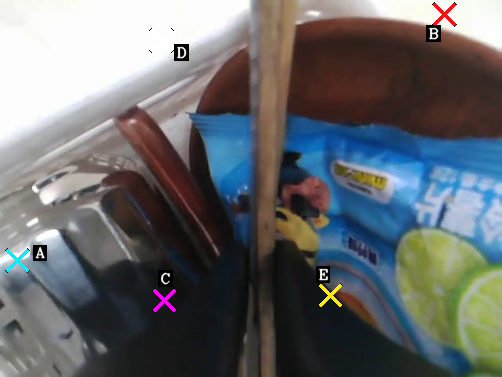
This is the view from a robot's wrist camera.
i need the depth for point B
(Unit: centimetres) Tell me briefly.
About 22.6 centimeters.
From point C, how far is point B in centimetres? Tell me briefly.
Approximately 21.8 centimeters.
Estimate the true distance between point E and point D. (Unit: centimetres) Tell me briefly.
I'd say 13.3 centimeters.
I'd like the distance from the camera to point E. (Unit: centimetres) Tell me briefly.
Somewhere near 8.5 centimeters.
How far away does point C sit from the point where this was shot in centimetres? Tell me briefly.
The depth is 11.7 centimeters.
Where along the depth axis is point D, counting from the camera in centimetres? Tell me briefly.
The depth is 17.0 centimeters.
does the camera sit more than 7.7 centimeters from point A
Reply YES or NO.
YES.
